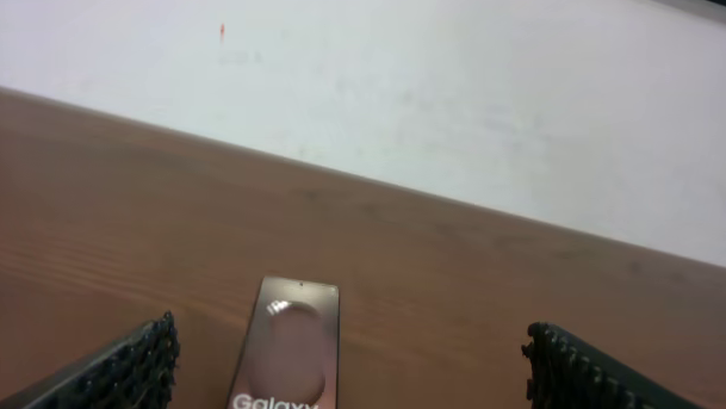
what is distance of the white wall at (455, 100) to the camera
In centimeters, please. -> The distance between the lens and the white wall at (455, 100) is 58.2 cm.
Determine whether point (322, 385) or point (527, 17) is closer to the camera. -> Looking at point (322, 385) and point (527, 17), the camera sits closer to point (322, 385).
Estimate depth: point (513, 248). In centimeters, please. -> Relative to the camera, point (513, 248) sits at a depth of 56.8 cm.
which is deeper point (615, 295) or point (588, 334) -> Between point (615, 295) and point (588, 334), the object deeper in the scene is point (615, 295).
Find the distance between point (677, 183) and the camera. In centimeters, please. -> The depth of point (677, 183) is 64.8 cm.
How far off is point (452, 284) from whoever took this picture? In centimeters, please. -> The depth of point (452, 284) is 45.2 cm.
